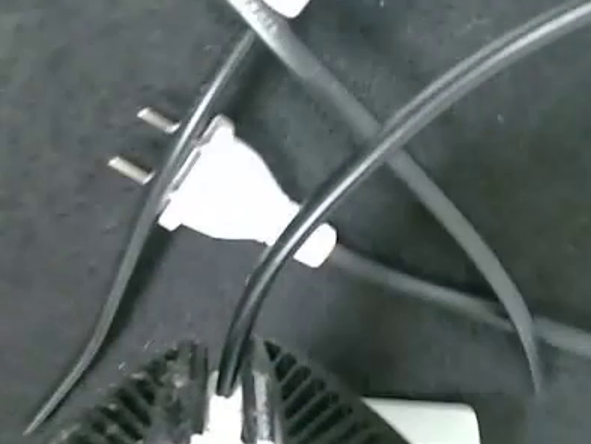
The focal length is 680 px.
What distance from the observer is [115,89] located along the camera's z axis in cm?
14.3

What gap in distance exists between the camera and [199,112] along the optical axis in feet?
0.46

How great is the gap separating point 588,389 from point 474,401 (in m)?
0.03

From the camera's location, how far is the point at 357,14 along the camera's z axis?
0.14 metres

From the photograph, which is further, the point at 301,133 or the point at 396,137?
the point at 301,133

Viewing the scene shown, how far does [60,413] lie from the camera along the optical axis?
18.0 centimetres

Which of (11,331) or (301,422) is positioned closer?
(301,422)

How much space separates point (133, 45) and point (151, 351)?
0.249 feet

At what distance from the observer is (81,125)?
0.15 meters

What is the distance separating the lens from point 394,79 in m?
0.14

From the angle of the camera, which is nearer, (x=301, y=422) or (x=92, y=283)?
(x=301, y=422)

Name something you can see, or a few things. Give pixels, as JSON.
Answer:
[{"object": "white block", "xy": [429, 443]}]

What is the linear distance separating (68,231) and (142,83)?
0.04 m

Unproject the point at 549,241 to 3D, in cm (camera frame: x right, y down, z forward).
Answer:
(5.8, 0.5, 16.0)

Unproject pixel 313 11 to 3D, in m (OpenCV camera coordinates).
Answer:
(0.003, -0.041, 0.138)

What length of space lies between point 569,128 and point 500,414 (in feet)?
0.25

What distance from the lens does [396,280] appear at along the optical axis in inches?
6.39

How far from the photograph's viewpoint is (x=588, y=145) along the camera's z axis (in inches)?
5.95
